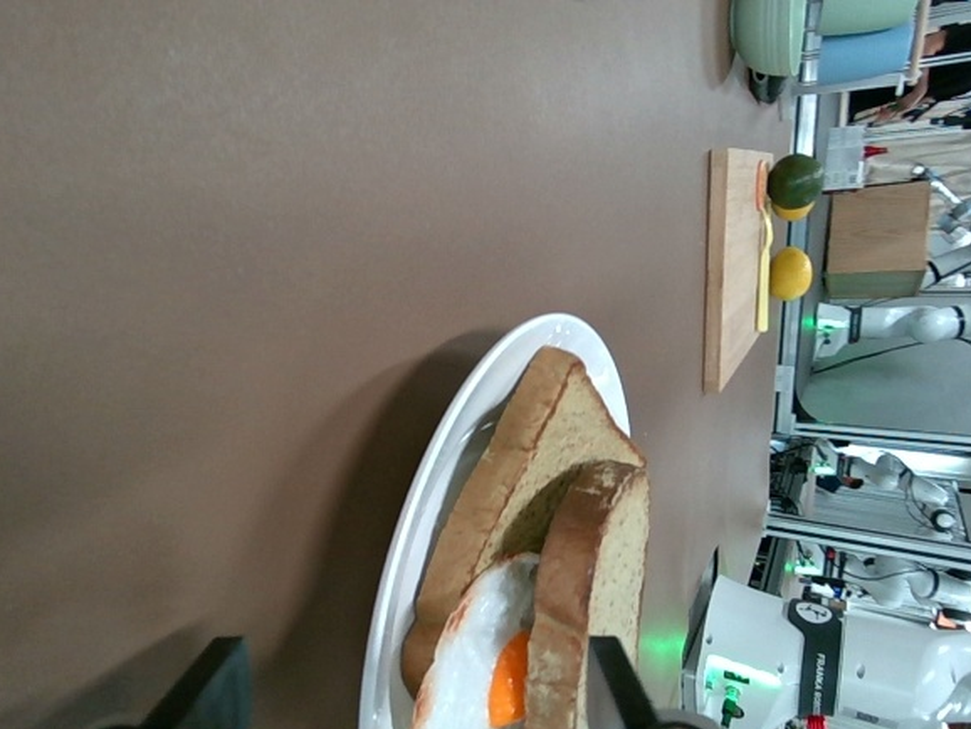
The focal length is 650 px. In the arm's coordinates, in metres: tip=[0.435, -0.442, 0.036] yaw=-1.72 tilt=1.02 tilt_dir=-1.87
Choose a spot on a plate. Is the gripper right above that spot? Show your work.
Plate: pixel (392, 608)
Going straight down, the gripper lands at: (299, 613)
Gap right in the picture ≈ 0.003 m
Gap up in the picture ≈ 0.009 m
Picture right, in the arm's axes = (cos(yaw), sin(yaw)) = (cos(-1.72), sin(-1.72)) = (-0.149, -0.989)
Picture up, in the arm's axes = (-sin(yaw), cos(yaw)) = (0.989, -0.149)
Move = gap right × picture right + gap up × picture up = 0.003 × (-0.149, -0.989) + 0.009 × (0.989, -0.149) = (0.008, -0.004) m
Target = tip + move = (0.435, -0.442) + (0.008, -0.004) = (0.443, -0.446) m
Length of the move = √(0.008² + (-0.004)²) = 0.009 m
Lined up (within 0.02 m)? 0.009 < 0.02, so yes
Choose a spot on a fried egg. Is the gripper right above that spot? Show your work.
Fried egg: pixel (471, 701)
Going straight down, the gripper lands at: (299, 613)
Gap right in the picture ≈ 0.043 m
Gap up in the picture ≈ -0.044 m
Picture right, in the arm's axes = (cos(yaw), sin(yaw)) = (cos(-1.72), sin(-1.72)) = (-0.149, -0.989)
Picture up, in the arm's axes = (-sin(yaw), cos(yaw)) = (0.989, -0.149)
Move = gap right × picture right + gap up × picture up = 0.043 × (-0.149, -0.989) + (-0.044) × (0.989, -0.149) = (-0.050, -0.036) m
Target = tip + move = (0.435, -0.442) + (-0.050, -0.036) = (0.385, -0.478) m
Length of the move = √((-0.050)² + (-0.036)²) = 0.062 m
Lined up (within 0.02 m)? 0.062 ≥ 0.02, so no
